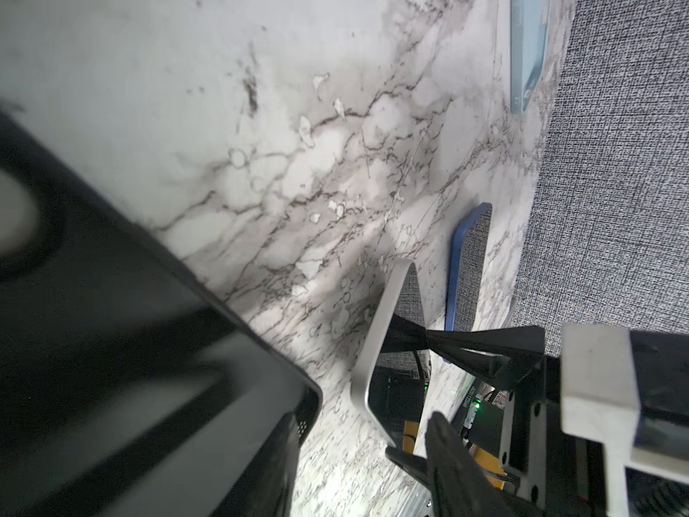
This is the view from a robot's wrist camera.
**Can you measure the surface at column 50, row 459 to the surface at column 379, row 471? Use mm.**
216 millimeters

**Estimate the depth separation of the surface at column 379, row 471 relative to the surface at column 50, row 459. Use mm.**
156 millimeters

**How far away does the surface at column 607, row 107 sit from the point where this was shot? Use mm.**
450 millimeters

**How distant is the surface at column 600, row 374 from the surface at column 249, row 446? Use mm.**
127 millimeters

**How much extra distance from the camera does the surface at column 548, row 75 have compared with the surface at column 600, row 374? Use mm.**
271 millimeters

